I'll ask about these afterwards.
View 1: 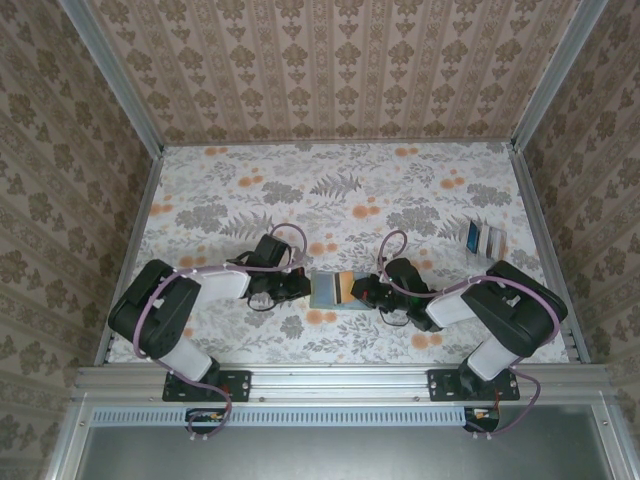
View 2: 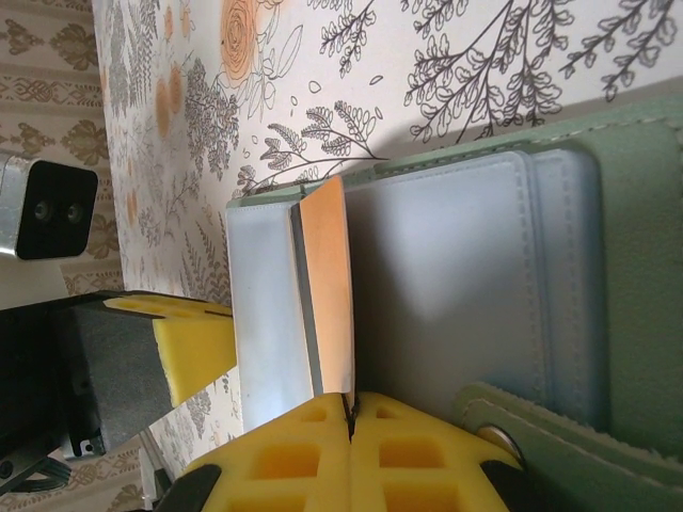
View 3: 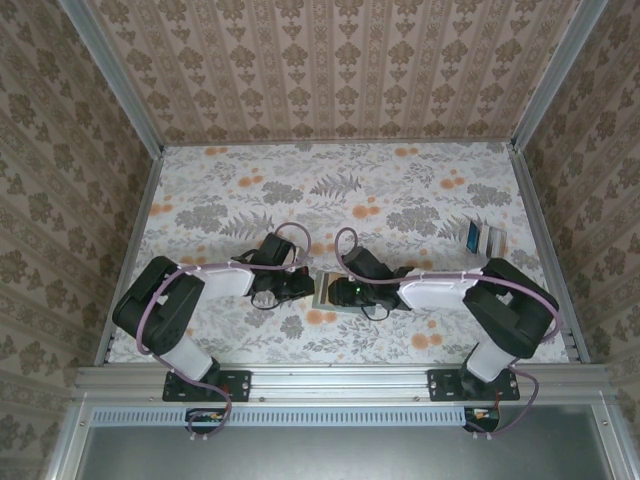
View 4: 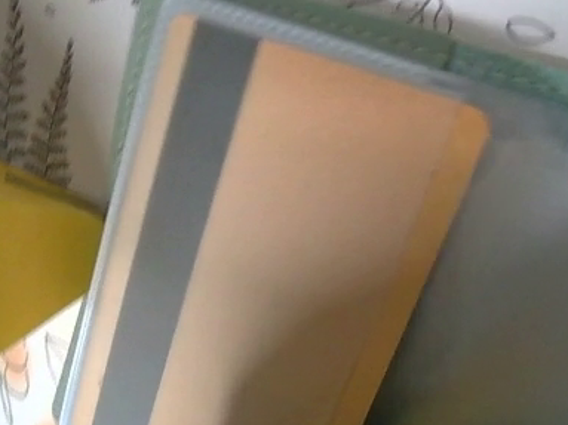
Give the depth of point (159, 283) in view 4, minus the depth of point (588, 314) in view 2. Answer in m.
0.040 m.
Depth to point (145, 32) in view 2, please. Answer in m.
Around 0.306 m.
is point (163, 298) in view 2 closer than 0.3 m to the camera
Yes.
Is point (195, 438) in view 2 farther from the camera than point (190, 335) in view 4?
Yes.
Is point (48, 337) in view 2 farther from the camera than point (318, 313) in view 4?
Yes.
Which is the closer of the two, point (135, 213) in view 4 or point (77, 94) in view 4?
Point (135, 213) in view 4.
